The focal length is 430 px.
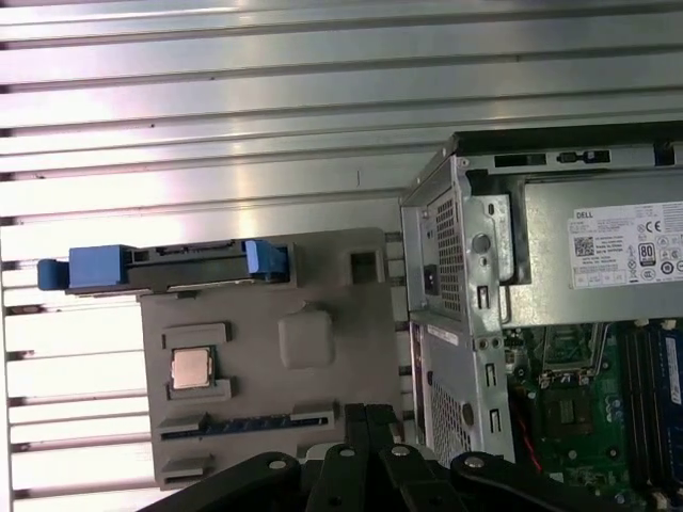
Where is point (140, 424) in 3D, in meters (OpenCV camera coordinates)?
(-0.176, 0.144, 0.371)

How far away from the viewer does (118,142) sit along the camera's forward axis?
383mm

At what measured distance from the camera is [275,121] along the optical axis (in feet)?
1.26

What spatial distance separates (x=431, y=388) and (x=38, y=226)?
365mm

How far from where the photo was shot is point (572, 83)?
0.39m

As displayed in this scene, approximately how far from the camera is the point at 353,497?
91 mm

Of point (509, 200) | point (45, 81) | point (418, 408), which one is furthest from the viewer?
point (45, 81)

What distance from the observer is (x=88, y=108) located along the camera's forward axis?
0.38 metres

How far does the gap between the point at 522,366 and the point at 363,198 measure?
20.0cm

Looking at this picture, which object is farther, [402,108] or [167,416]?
[402,108]

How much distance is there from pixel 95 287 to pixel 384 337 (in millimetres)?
234

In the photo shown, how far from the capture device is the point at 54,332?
0.37 m

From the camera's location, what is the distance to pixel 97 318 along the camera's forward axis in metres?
0.37

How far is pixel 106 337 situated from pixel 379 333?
0.796 feet

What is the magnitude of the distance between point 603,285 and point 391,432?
0.16 m

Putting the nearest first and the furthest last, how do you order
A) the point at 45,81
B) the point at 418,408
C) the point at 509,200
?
the point at 509,200 < the point at 418,408 < the point at 45,81

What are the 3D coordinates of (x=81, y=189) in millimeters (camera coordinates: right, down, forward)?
(-233, -65, 379)

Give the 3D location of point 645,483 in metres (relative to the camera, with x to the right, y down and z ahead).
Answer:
(0.258, 0.188, 0.353)

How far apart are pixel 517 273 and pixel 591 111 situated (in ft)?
0.91

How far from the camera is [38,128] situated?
1.252ft

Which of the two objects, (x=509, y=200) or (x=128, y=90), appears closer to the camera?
(x=509, y=200)

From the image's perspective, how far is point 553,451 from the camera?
0.36 m

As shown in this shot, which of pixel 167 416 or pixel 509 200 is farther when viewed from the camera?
pixel 167 416
